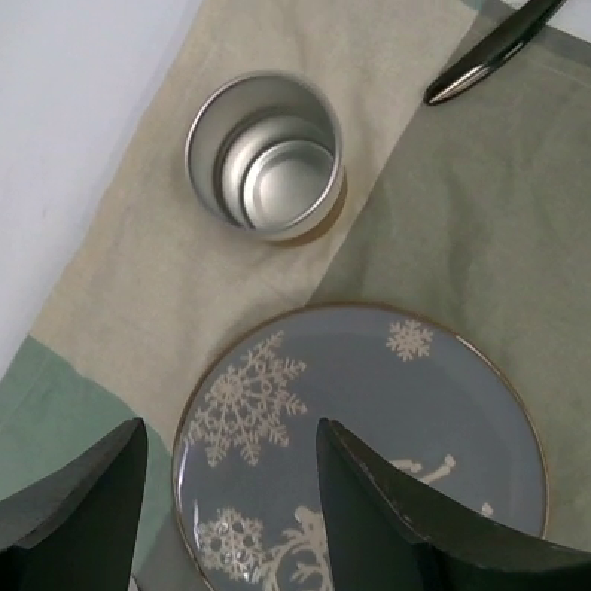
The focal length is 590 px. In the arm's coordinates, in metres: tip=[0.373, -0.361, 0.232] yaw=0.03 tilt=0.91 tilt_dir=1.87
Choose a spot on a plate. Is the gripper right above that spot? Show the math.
Plate: at (378, 369)
Where the gripper would land: (348, 388)
Gap right in the image ~ 0.017 m
Gap up in the image ~ 0.010 m
Image right, in the arm's axes = (cos(yaw), sin(yaw)) = (cos(0.03), sin(0.03)) = (1.000, 0.030)
Image up, in the arm's axes = (-sin(yaw), cos(yaw)) = (-0.030, 1.000)
Move = gap right * image right + gap up * image up = 0.017 * (1.000, 0.030) + 0.010 * (-0.030, 1.000) = (0.017, 0.011) m
Goal = tip + move = (0.373, -0.361) + (0.017, 0.011) = (0.390, -0.350) m
Distance to move = sqrt(0.017**2 + 0.011**2) = 0.02025 m
Lined up (within 0.02 m)? 0.02025 >= 0.02, so no
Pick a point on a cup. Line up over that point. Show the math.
Cup: at (264, 140)
Where the gripper would land: (348, 388)
Gap right in the image ~ -0.047 m
Gap up in the image ~ 0.144 m
Image right, in the arm's axes = (cos(yaw), sin(yaw)) = (cos(0.03), sin(0.03)) = (1.000, 0.030)
Image up, in the arm's axes = (-sin(yaw), cos(yaw)) = (-0.030, 1.000)
Move = gap right * image right + gap up * image up = -0.047 * (1.000, 0.030) + 0.144 * (-0.030, 1.000) = (-0.051, 0.143) m
Goal = tip + move = (0.373, -0.361) + (-0.051, 0.143) = (0.322, -0.218) m
Distance to move = sqrt((-0.051)**2 + 0.143**2) = 0.152 m
Lined up to begin with (within 0.02 m)? 0.152 >= 0.02, so no
